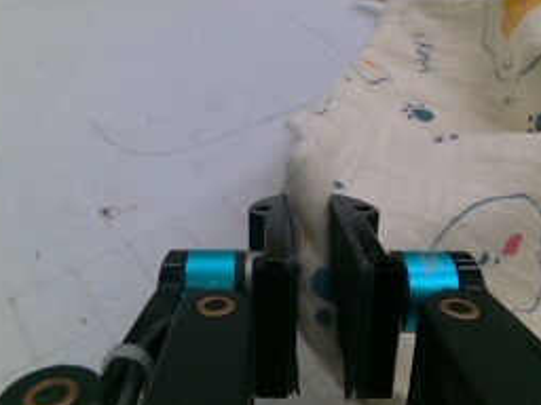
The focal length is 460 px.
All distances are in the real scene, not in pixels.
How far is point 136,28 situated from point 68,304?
0.182m

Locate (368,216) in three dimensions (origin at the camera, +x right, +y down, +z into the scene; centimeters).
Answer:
(2.1, 0.3, 9.7)

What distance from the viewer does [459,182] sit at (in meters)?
0.158

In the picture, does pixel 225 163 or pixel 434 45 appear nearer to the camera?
pixel 225 163

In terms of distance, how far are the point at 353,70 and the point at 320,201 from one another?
0.151m

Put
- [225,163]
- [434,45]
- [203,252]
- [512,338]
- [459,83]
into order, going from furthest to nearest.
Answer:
[434,45] > [459,83] > [225,163] > [203,252] > [512,338]

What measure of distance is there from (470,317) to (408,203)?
0.294 feet

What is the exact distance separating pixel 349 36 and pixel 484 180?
0.159m

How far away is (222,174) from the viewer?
0.189 m

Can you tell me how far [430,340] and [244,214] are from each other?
11.4 centimetres

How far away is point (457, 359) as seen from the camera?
0.058 meters

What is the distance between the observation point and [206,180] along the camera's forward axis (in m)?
0.185

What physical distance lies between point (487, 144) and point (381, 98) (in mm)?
58

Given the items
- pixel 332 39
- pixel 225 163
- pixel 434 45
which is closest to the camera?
pixel 225 163

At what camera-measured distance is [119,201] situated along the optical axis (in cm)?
17.3

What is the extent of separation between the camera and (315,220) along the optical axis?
110 mm

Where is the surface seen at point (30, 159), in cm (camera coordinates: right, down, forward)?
(-9.7, -1.7, 18.4)

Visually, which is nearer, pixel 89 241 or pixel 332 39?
pixel 89 241

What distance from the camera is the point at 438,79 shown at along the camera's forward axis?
0.746 ft

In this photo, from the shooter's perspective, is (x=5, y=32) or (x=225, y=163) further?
(x=5, y=32)

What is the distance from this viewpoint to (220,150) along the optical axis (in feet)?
0.649

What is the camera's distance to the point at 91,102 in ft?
0.701

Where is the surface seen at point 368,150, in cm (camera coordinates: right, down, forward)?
(3.8, -2.0, 17.8)
